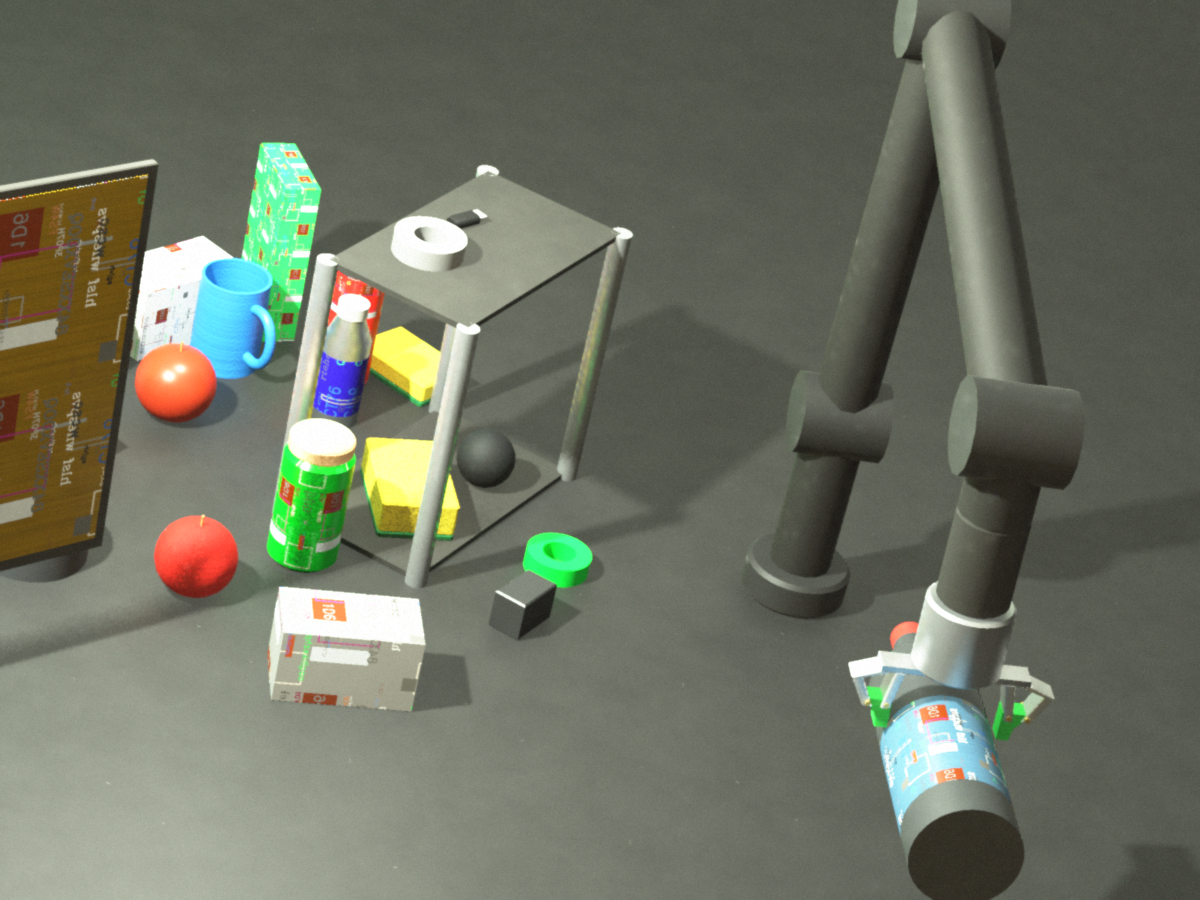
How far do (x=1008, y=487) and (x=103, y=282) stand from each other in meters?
0.752

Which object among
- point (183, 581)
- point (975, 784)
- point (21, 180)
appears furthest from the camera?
point (21, 180)

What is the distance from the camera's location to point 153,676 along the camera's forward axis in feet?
9.809

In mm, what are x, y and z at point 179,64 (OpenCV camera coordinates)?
(-484, -444, 3992)

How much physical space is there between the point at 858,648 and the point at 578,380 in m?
0.376

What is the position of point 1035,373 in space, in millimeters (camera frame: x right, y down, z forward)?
(328, -58, 2614)

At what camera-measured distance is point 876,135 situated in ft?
13.788

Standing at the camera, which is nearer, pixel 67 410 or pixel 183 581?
pixel 67 410

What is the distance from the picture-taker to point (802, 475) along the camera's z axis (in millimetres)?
3218

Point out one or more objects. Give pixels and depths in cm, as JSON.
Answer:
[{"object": "block", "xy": [522, 604], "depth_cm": 312.6}, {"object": "bottle", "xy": [344, 363], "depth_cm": 334.8}]

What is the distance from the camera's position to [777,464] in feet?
11.481

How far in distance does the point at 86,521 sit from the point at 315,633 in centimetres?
21.6

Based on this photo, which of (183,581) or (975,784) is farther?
(183,581)

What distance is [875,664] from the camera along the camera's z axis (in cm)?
269.1

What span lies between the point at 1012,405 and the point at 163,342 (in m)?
1.144

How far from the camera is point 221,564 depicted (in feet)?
10.067

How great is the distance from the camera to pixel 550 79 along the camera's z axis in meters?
4.154

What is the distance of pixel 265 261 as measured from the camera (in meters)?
3.477
